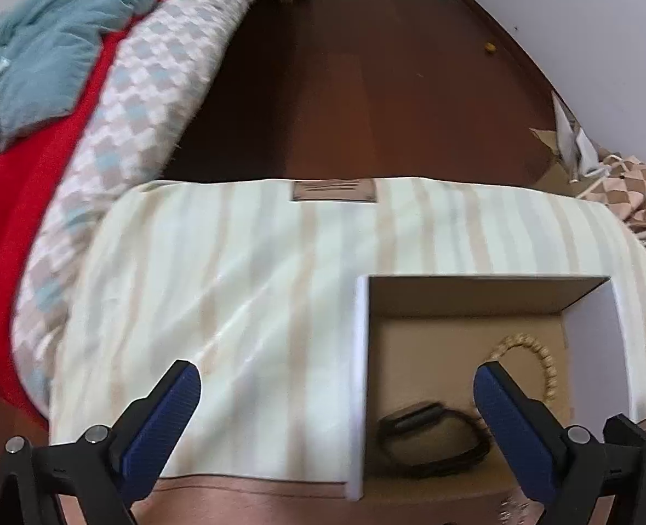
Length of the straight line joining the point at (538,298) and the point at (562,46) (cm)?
Roughly 123.6 centimeters.
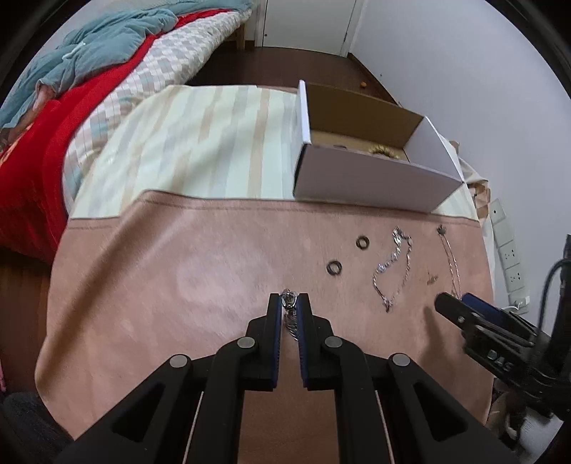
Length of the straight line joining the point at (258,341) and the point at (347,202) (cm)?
Roughly 18.0 centimeters.
